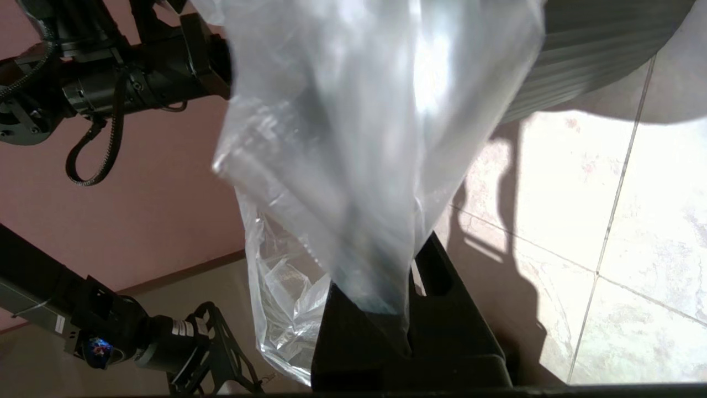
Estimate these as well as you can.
Range to pixel x=85, y=266 in cm?
=> 70.3cm
Tell me how far it is between pixel x=140, y=254 and pixel x=666, y=352. Measure in cm.
=> 85.9cm
Calculate the distance from pixel x=578, y=281 to pixel x=85, y=266. Measure in cm.
=> 84.3cm
Is pixel x=132, y=318 nearer the camera than pixel x=590, y=217, or is it the reverse?
=> pixel x=590, y=217
